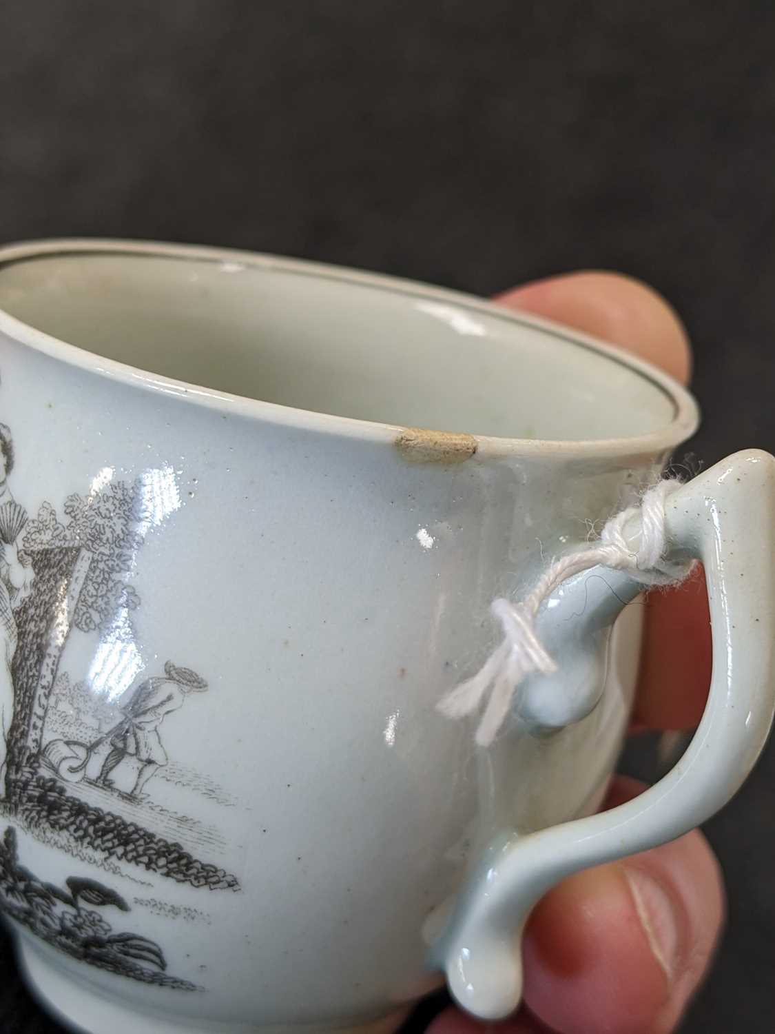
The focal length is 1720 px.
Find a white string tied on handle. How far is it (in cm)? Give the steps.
Position in the image: (525, 611)
Edge pixels: (448, 717), (680, 485)
Span in the image = √((680 − 448)² + (717 − 485)²) = 328 px
Real span ≈ 3.0 cm
Depth = focal length × real span / span in the image = 1720 × 3.0 / 328 = 15.7 cm
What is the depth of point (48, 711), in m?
0.16
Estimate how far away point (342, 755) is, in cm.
15.6
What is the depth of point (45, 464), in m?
0.16
